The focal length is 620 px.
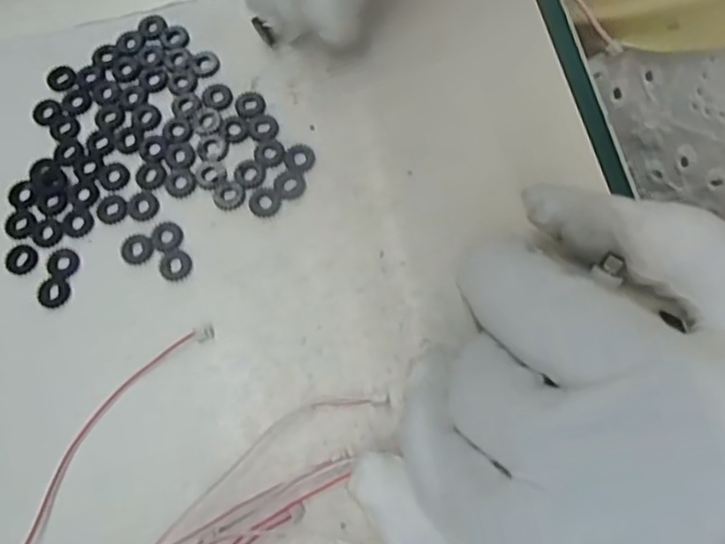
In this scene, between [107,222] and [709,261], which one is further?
[107,222]

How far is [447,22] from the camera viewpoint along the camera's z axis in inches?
8.94

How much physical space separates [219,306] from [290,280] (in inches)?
0.96

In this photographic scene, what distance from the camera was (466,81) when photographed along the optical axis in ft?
0.71

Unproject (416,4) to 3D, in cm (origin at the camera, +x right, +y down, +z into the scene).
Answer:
(2.0, -10.0, 22.9)

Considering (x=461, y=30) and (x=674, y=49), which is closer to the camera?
(x=674, y=49)

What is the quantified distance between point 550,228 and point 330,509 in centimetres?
10.0

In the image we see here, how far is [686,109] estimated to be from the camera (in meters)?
0.21

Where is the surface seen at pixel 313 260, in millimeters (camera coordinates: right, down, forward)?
(-16, -4, 201)

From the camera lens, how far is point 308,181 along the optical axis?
209 mm

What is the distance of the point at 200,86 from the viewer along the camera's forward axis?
8.63 inches

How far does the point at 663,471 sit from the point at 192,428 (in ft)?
0.42

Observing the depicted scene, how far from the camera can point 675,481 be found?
0.406 ft

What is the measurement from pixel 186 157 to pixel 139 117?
0.081 feet

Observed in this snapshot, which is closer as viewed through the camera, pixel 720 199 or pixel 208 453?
pixel 208 453

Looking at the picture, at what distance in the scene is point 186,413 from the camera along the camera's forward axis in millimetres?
187

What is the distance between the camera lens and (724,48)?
0.19 m

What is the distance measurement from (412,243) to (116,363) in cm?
10.2

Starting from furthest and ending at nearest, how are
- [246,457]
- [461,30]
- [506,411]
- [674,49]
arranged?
[461,30] > [674,49] > [246,457] > [506,411]

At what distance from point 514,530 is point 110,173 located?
0.17 meters

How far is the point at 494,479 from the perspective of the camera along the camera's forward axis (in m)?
0.14

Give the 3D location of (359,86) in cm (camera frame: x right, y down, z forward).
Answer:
(-0.1, -6.6, 21.9)

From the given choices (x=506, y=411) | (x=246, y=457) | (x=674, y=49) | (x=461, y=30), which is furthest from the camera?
(x=461, y=30)
